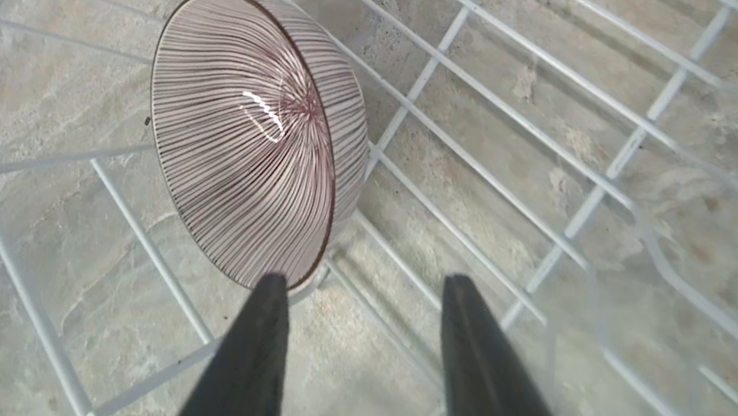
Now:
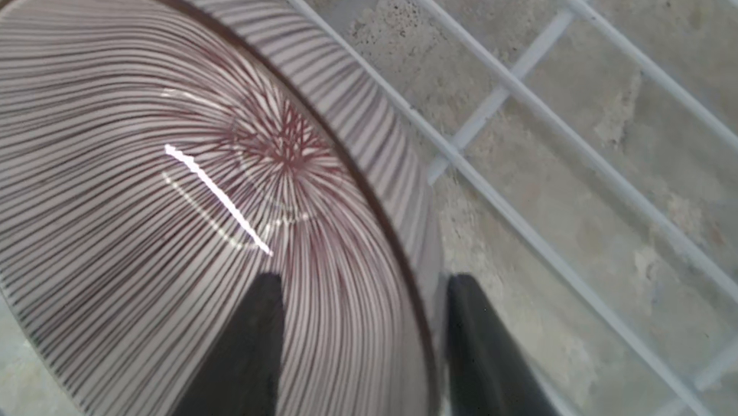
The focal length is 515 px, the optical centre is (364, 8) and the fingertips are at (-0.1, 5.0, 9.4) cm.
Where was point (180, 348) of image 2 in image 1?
[252, 219]
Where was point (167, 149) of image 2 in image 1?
[248, 110]
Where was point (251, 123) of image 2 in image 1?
[292, 94]
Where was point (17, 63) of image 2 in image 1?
[178, 52]
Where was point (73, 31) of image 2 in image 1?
[204, 35]
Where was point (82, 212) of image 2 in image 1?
[207, 148]
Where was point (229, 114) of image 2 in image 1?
[282, 91]
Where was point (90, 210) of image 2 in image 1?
[211, 147]
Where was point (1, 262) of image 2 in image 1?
[166, 165]
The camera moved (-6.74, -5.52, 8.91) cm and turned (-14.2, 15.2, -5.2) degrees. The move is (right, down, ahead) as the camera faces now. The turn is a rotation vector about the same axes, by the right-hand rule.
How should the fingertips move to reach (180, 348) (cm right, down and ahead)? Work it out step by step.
In image 1: (252, 219)
Lens distortion: small
With the camera's turn undone = (252, 219) rotated by (14.2, -15.2, 5.2) degrees = (95, 77)
Disparity in y = 77 - 348 = -271 px
Pixels from centre = 77 - 8 = 69 px
Depth = (focal length × move down - pixels from centre × move ahead) / disparity = (515 × (-5.52) - 69 × 8.91) / (-271) = (-2842.8 - 614.79) / (-271) = -3457.59 / (-271) = 12.8 cm
Right of the camera ≈ -4.5 cm
Down from the camera ≈ 7.9 cm
Offset = (right, down, depth) - fingertips = (-4.5, 7.9, 12.8) - (-0.1, 5.0, 9.4) = (-4.4, 2.9, 3.4) cm
Between the fingers? no
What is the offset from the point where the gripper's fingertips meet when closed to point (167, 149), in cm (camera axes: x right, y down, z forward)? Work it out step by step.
In image 1: (248, 110)
Lens distortion: small
With the camera's turn undone = (248, 110) rotated by (14.2, -15.2, 5.2) degrees = (90, -34)
Disparity in y = -34 - 149 = -183 px
Pixels from centre = -34 - 8 = -42 px
Depth = (focal length × move down - pixels from centre × move ahead) / disparity = (515 × (-5.52) - (-42) × 8.91) / (-183) = (-2842.8 - (-374.22)) / (-183) = -2468.58 / (-183) = 13.5 cm
Right of the camera ≈ -5.1 cm
Down from the camera ≈ 3.4 cm
Offset = (right, down, depth) - fingertips = (-5.1, 3.4, 13.5) - (-0.1, 5.0, 9.4) = (-5.0, -1.6, 4.1) cm
Between the fingers? no
